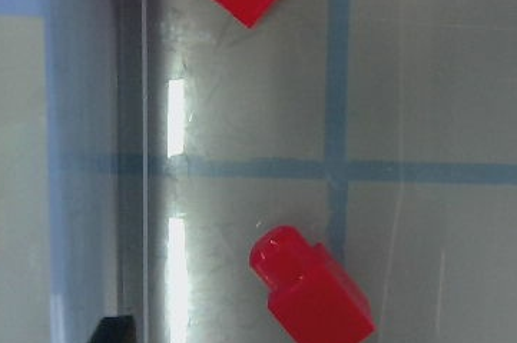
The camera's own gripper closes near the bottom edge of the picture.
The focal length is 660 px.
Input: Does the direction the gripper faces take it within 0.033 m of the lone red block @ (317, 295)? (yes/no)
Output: No
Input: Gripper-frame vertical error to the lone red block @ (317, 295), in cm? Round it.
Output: 4 down
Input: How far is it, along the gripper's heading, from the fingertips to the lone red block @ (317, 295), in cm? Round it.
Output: 12
